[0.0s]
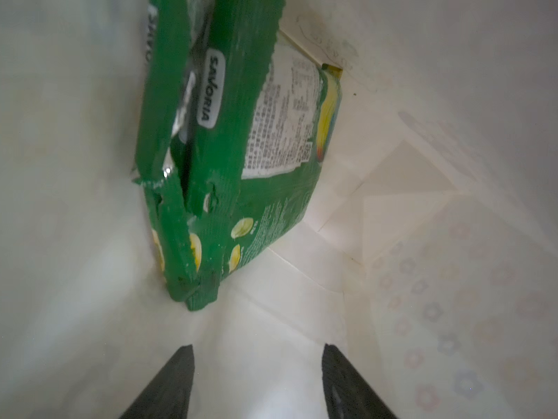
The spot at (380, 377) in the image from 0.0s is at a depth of 22 centimeters.
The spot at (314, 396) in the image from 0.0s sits 18 centimeters from the camera.
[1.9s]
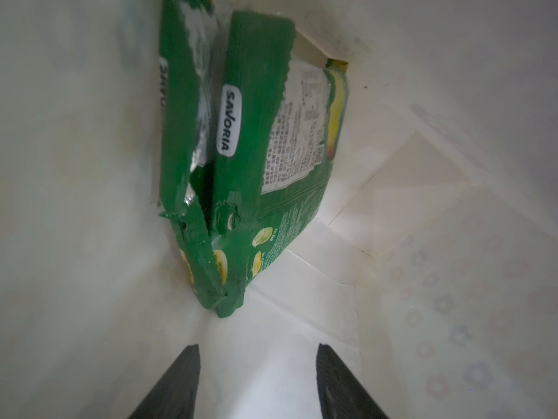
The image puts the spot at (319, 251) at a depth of 24 centimeters.
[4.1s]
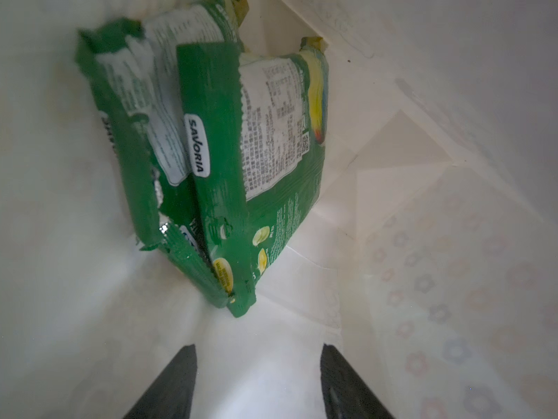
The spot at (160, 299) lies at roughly 15 centimeters from the camera.
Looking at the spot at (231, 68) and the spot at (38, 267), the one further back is the spot at (38, 267).
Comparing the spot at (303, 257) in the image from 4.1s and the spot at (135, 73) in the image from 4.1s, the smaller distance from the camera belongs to the spot at (135, 73) in the image from 4.1s.
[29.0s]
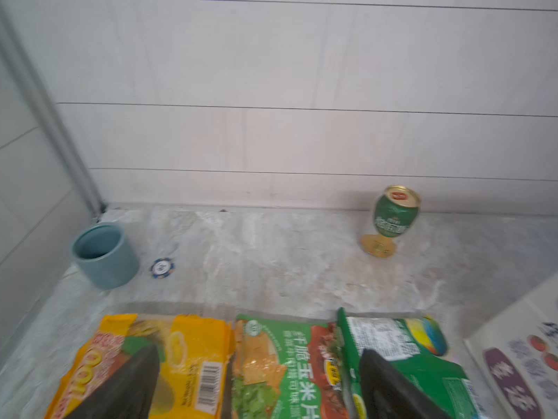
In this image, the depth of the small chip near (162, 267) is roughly 39 centimeters.
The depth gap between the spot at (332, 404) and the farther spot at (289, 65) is 14 centimeters.
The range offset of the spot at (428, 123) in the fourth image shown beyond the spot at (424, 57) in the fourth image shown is 7 centimeters.
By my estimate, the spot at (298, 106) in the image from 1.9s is 11 centimeters from the camera.
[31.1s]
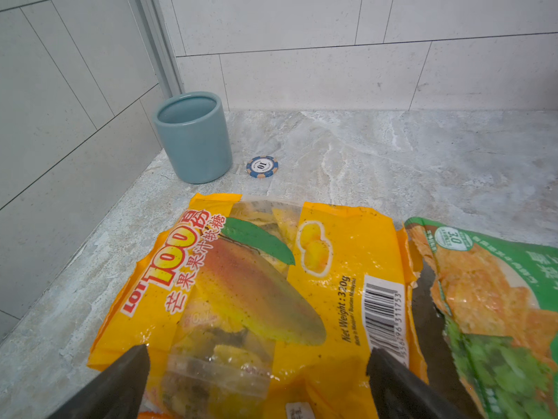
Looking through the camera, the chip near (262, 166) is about 30 centimeters away.
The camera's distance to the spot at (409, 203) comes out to 24 centimeters.
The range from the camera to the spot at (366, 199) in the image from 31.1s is 25 centimeters.
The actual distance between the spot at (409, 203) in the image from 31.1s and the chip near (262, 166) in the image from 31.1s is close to 17 centimeters.
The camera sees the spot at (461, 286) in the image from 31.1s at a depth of 14 centimeters.
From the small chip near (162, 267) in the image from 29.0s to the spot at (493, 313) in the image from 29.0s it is 54 centimeters.
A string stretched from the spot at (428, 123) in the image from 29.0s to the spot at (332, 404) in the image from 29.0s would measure 46 centimeters.
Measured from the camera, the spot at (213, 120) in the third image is 9 centimeters away.
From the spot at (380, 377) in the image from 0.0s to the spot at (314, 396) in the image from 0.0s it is 8 centimeters.
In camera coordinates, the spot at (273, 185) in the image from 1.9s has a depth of 11 centimeters.
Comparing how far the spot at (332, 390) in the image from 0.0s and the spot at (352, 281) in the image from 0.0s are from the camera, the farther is the spot at (352, 281) in the image from 0.0s.
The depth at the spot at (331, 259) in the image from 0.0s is 25 centimeters.
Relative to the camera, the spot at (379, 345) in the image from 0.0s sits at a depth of 24 centimeters.
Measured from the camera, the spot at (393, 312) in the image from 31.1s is 13 centimeters away.
